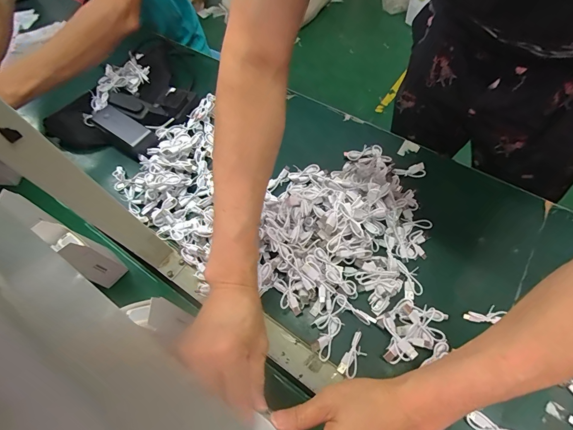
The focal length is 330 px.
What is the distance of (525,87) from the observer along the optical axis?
0.480 meters

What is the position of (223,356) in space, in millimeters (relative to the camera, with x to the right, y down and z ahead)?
(-58, 132, 307)

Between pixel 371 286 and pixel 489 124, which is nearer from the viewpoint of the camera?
pixel 371 286

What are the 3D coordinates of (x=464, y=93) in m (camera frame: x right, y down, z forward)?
(0.317, -0.214, 0.561)

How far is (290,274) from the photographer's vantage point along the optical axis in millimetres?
474

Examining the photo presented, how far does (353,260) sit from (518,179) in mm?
402

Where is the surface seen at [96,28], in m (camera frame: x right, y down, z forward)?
(-0.348, -0.343, 0.620)

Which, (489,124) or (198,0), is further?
(198,0)

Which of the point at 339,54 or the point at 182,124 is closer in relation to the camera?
the point at 182,124

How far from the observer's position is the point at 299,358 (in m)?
0.445

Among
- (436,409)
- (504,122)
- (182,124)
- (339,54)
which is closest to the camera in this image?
(436,409)

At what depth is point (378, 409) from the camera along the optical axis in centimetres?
29.2

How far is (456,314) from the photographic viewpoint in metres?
0.439

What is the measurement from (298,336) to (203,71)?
0.641 meters

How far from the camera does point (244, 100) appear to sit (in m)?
0.347

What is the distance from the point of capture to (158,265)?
53.2cm

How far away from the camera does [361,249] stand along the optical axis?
471 mm

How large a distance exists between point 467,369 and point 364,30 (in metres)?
2.208

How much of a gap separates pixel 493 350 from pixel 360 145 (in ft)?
1.453

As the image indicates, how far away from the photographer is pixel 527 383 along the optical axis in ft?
0.852

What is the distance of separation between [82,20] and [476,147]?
769 mm

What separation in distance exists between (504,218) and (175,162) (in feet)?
1.841

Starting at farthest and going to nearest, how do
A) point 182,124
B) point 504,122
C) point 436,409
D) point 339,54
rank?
point 339,54 > point 182,124 > point 504,122 > point 436,409
